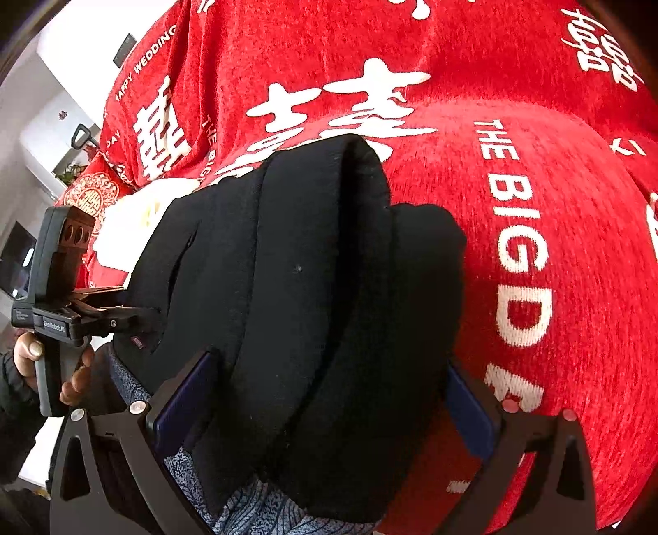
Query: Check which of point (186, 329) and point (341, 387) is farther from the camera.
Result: point (186, 329)
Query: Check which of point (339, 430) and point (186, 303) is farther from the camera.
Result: point (186, 303)
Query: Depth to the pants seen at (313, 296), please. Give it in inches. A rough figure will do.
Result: 4 inches
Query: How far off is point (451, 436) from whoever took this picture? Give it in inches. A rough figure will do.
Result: 3 inches
